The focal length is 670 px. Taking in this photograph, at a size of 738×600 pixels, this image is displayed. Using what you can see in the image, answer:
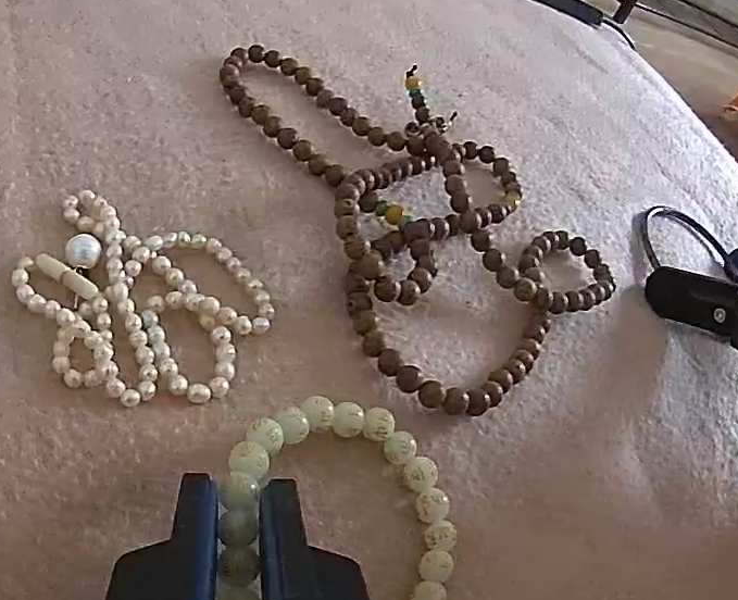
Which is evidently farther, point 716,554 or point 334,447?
point 716,554

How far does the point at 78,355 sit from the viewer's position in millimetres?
137

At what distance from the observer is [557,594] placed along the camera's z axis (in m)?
0.149

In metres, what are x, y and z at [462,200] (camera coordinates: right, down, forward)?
(0.028, -0.029, 0.198)

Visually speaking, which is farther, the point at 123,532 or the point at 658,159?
the point at 658,159

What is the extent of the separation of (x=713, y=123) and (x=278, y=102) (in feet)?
5.124

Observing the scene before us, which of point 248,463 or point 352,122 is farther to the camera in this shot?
point 352,122

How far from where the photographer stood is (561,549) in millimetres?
158

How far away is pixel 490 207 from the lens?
8.76 inches

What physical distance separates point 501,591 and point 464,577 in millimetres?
11

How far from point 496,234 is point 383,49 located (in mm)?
106

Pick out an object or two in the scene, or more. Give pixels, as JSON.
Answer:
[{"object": "pearl strand", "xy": [138, 315]}, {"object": "pale green bead bracelet", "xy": [404, 467]}]

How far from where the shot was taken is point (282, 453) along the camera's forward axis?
142mm

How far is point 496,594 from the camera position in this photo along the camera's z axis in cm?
14.3

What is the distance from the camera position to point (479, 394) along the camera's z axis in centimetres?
16.6

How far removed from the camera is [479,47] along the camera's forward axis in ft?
1.049

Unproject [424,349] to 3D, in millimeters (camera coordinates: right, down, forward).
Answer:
(15, 13, 177)

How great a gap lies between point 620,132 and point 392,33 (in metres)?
0.125
